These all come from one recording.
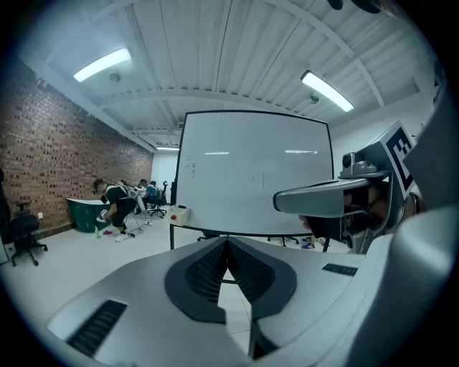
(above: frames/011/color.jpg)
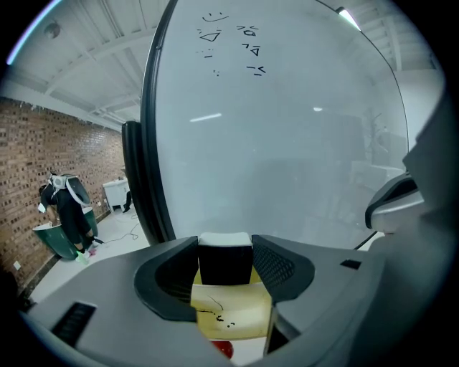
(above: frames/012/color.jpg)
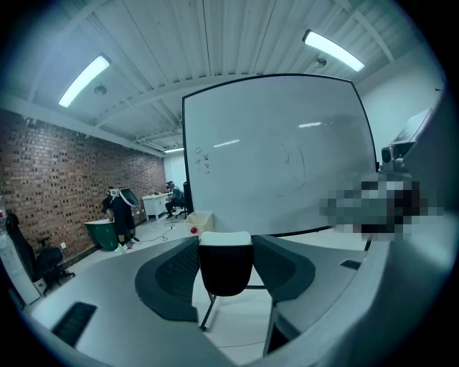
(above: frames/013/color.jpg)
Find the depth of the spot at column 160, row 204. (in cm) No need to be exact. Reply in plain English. Depth: 325 centimeters.
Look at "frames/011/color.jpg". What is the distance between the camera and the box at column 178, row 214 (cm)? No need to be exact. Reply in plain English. Maybe 63 centimeters.
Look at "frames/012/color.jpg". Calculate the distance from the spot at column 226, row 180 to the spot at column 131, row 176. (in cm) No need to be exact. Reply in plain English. Just about 11 centimeters.
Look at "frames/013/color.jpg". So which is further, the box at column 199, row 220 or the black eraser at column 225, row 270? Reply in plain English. The more distant is the box.
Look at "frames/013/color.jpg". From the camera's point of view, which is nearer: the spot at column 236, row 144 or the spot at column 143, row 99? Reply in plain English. The spot at column 236, row 144, I think.
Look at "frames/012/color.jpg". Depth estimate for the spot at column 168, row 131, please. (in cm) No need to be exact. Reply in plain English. Around 10 centimeters.
